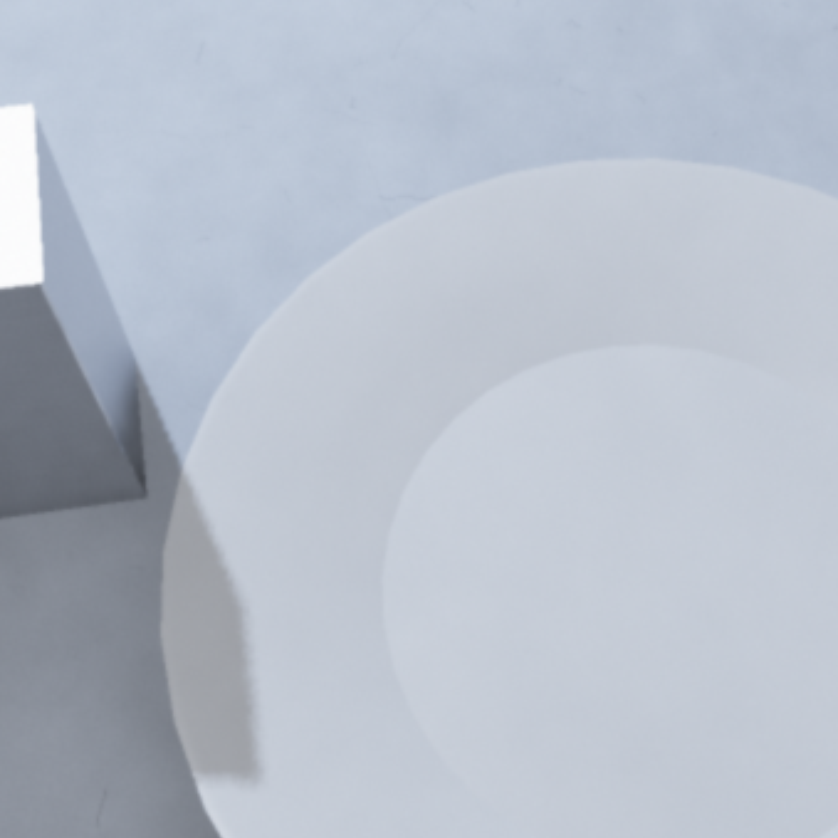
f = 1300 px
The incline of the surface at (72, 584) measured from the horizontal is 0°.
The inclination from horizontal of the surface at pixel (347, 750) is 16°.
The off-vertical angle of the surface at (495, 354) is 72°.
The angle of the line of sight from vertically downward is 28°.
